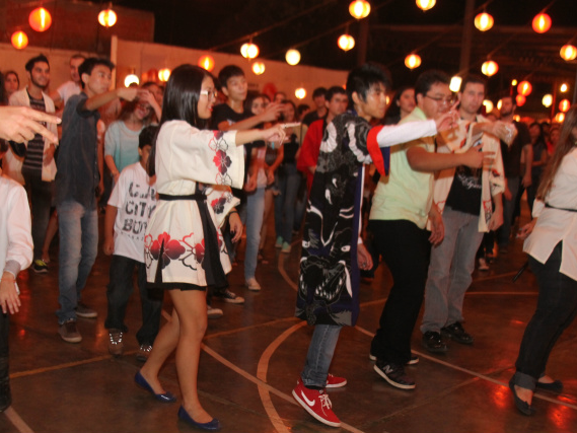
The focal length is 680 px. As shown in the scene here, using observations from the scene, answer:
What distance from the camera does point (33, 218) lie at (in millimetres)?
7119

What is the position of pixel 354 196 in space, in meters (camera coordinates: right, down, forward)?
(0.38, -0.12, 3.90)

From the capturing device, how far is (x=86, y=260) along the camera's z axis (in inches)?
219

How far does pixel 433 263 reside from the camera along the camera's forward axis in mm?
5474

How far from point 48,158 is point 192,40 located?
15536 millimetres

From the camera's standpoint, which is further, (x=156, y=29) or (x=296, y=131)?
(x=156, y=29)

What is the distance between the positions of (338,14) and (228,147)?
18.7 meters

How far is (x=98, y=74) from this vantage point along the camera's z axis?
5.19 meters

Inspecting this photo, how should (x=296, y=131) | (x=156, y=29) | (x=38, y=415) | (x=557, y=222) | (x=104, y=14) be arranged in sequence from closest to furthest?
1. (x=38, y=415)
2. (x=557, y=222)
3. (x=296, y=131)
4. (x=104, y=14)
5. (x=156, y=29)

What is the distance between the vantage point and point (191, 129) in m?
3.45

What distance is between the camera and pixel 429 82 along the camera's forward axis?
4.84 meters

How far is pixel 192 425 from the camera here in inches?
149

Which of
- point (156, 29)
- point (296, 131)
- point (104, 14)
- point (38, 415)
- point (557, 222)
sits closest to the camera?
point (38, 415)

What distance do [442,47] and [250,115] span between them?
17.9 m

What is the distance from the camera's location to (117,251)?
190 inches

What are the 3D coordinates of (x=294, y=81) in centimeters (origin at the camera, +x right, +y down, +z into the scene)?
(16, -354, 1791)

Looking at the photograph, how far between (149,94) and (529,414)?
3211 millimetres

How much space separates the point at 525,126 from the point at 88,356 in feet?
24.3

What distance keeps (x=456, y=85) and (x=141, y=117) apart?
508 inches

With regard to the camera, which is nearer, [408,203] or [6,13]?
[408,203]

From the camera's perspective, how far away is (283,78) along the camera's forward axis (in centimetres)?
1769

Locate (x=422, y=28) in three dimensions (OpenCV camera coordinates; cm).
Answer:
(418, -585, 2133)

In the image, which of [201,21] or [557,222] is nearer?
[557,222]
